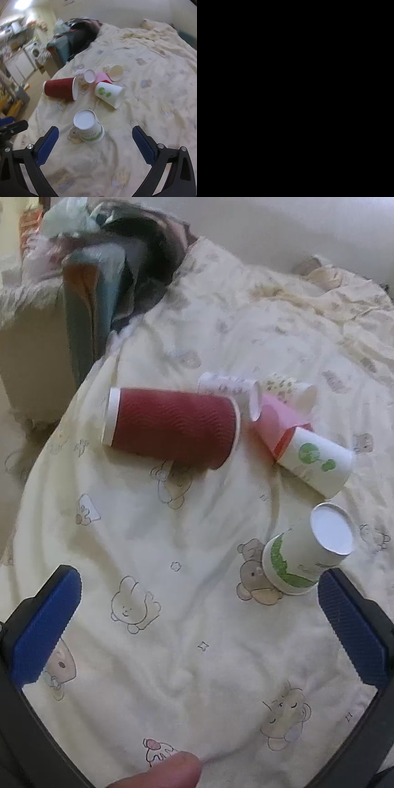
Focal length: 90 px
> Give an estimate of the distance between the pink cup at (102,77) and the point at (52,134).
10.7 inches
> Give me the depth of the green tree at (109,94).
10.6 inches
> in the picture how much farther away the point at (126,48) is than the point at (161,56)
5.3 inches
